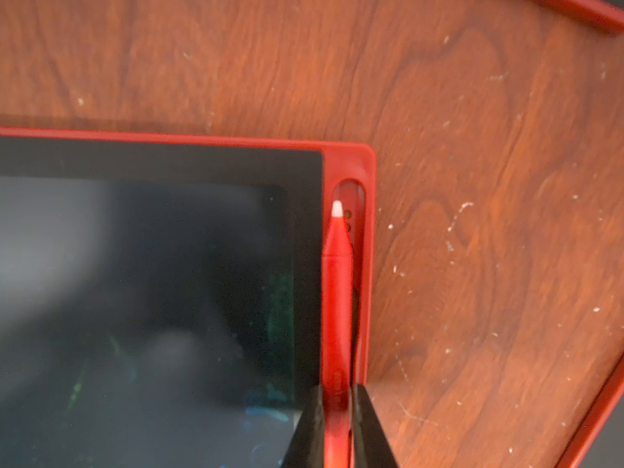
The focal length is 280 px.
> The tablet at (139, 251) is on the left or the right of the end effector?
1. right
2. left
2
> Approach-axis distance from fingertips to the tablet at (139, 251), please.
0.8 cm.
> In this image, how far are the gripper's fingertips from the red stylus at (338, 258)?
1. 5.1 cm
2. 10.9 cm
1
